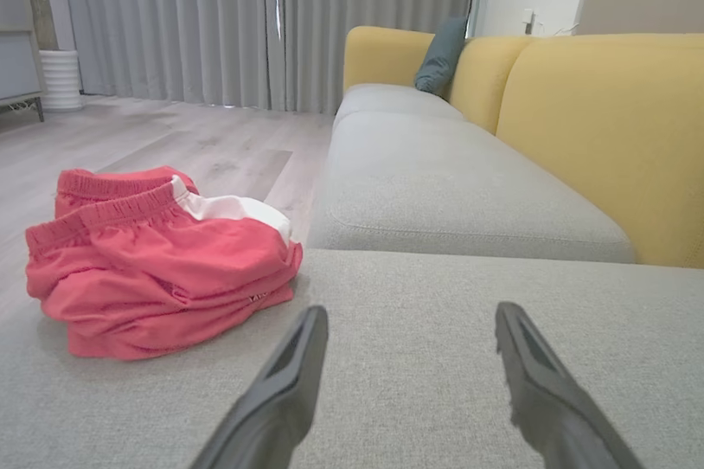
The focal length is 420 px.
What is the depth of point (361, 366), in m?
0.30
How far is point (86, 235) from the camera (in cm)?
29.6
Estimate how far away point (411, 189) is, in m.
0.74
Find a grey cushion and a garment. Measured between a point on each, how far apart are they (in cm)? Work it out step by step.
Grey cushion: pixel (430, 189), depth ≈ 75.0 cm
Garment: pixel (156, 265), depth ≈ 28.2 cm
Offset in the image plane ≈ 25.6 cm
Depth offset = 75.0 - 28.2 = 46.8 cm
Total distance = √(offset in the image plane² + depth offset²) = √(25.6² + 46.8²) = 53.3 cm
